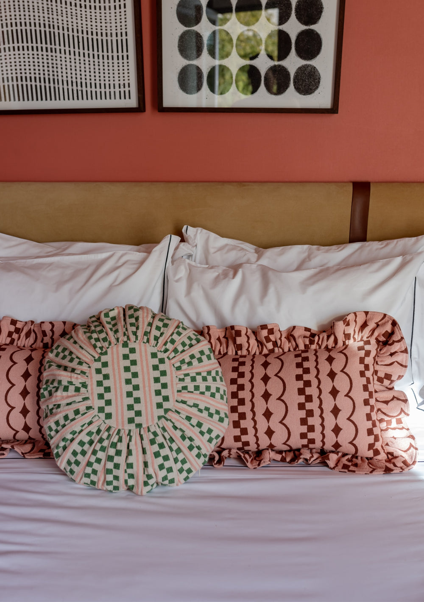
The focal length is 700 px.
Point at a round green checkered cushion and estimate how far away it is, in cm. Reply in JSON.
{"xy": [133, 401], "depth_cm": 155.3}
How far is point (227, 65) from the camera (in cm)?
200.8
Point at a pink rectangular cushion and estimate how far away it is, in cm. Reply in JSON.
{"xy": [316, 395], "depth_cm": 159.9}
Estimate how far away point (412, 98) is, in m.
2.015
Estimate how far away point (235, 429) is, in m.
1.616
